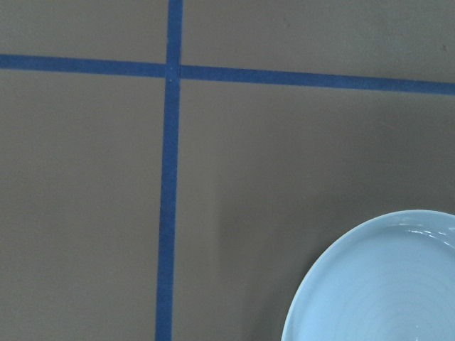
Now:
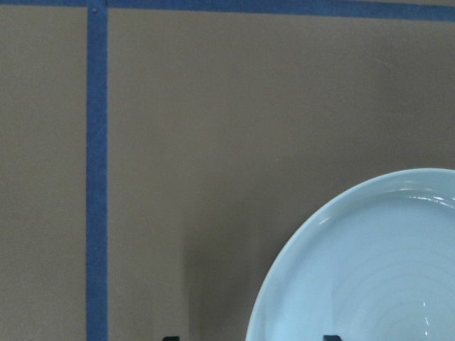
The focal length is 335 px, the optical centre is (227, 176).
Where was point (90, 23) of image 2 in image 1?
[167, 90]
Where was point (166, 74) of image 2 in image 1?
[222, 130]
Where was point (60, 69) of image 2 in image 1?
[143, 124]
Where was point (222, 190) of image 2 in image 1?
[262, 220]
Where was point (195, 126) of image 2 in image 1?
[242, 170]
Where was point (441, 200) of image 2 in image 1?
[430, 233]
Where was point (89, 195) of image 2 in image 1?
[162, 220]
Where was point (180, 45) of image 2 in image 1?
[233, 108]
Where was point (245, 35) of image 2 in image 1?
[282, 102]
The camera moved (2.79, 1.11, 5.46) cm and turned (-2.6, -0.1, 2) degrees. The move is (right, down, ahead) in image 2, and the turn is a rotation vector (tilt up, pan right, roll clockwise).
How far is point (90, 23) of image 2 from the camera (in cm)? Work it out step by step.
In image 1: (167, 90)
Lens distortion: small
Without the rotation = (167, 90) rotated by (2.6, 0.1, -2) degrees = (164, 76)
Shift in x = 164 - 90 = 74 px
Pixels from centre = 164 - 227 = -63 px
Depth = (focal length × move right - pixels from centre × move ahead) / shift = (335 × 2.79 - (-63) × 5.46) / 74 = (934.65 - (-343.98)) / 74 = 1278.63 / 74 = 17.3 cm
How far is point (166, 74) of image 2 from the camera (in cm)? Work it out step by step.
In image 1: (222, 130)
Lens distortion: small
Without the rotation = (222, 130) rotated by (2.6, 0.1, -2) degrees = (221, 115)
Shift in x = 221 - 166 = 55 px
Pixels from centre = 221 - 227 = -6 px
Depth = (focal length × move right - pixels from centre × move ahead) / shift = (335 × 2.79 - (-6) × 5.46) / 55 = (934.65 - (-32.76)) / 55 = 967.41 / 55 = 17.6 cm
